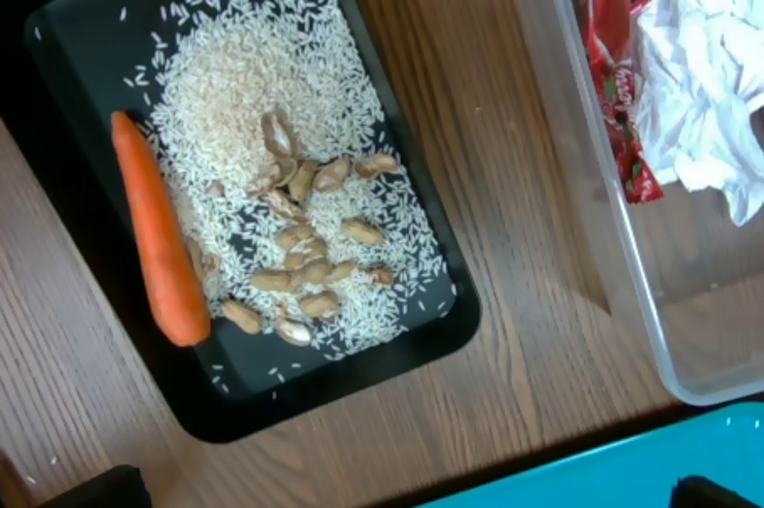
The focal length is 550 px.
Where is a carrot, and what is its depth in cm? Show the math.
Location: (175, 291)
Edges: (114, 113), (191, 343)
Size in pixels = √((191 - 114)² + (343 - 113)²) = 243 px
Actual size ≈ 13.4 cm
Depth = focal length × actual size / size in pixels = 550 × 13.4 / 243 = 30.3 cm
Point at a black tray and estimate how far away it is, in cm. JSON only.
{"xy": [63, 137], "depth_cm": 30.2}
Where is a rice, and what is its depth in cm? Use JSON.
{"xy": [265, 58], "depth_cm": 29.6}
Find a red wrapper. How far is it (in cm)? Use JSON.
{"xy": [608, 69], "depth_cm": 27.1}
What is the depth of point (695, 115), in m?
0.279
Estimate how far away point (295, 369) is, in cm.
34.8
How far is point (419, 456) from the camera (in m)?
0.368
